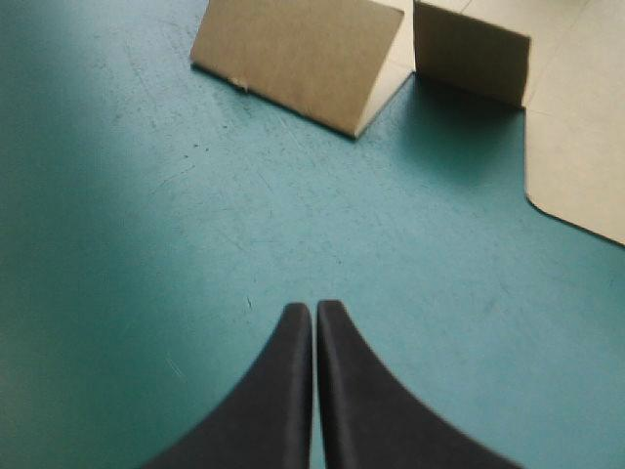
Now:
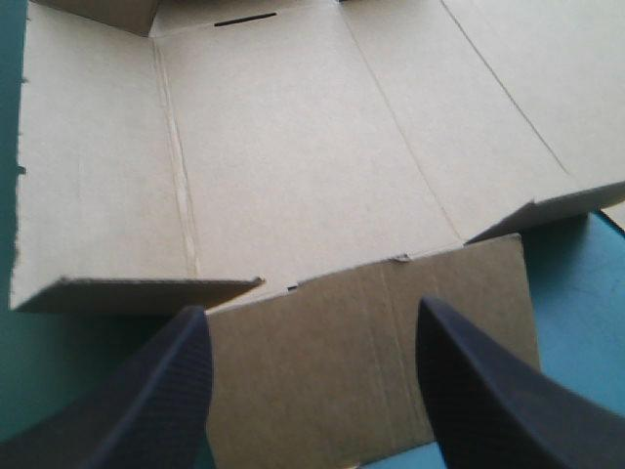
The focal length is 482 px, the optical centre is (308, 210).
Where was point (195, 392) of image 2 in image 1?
on the gripper
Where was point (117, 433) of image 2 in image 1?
on the gripper
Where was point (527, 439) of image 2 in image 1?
on the gripper
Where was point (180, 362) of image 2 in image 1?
on the gripper
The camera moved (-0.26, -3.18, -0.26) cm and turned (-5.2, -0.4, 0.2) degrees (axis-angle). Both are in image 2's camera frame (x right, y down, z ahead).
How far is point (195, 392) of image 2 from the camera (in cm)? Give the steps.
Match in image 1: it moves with the camera, so can't triangulate
Depth ≈ 10.3 cm
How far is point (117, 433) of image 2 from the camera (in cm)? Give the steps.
Match in image 1: it moves with the camera, so can't triangulate
Depth ≈ 6.8 cm
